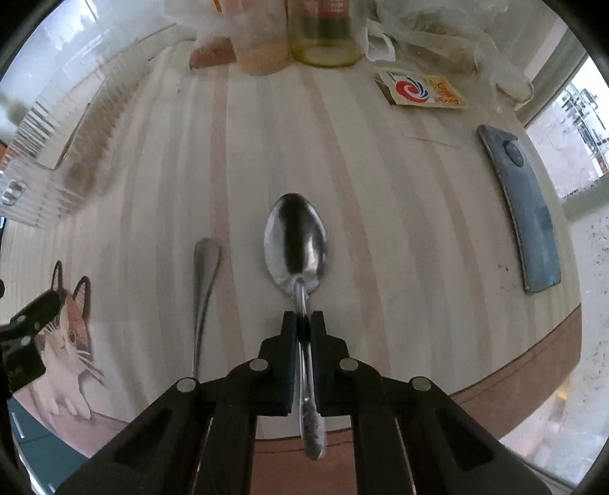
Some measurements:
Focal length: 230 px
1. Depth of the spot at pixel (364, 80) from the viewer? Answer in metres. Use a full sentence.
The estimated depth of the spot at pixel (364, 80) from the camera is 0.174 metres.
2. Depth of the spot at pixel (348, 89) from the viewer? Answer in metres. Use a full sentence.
The estimated depth of the spot at pixel (348, 89) from the camera is 0.171 metres.
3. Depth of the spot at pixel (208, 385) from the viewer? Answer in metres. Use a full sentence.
The estimated depth of the spot at pixel (208, 385) from the camera is 0.070 metres.
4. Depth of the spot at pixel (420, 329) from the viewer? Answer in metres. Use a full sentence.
The estimated depth of the spot at pixel (420, 329) from the camera is 0.130 metres.
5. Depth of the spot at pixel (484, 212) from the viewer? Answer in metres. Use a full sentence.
The estimated depth of the spot at pixel (484, 212) from the camera is 0.146 metres.
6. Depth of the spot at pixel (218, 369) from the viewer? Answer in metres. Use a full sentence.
The estimated depth of the spot at pixel (218, 369) from the camera is 0.127 metres.
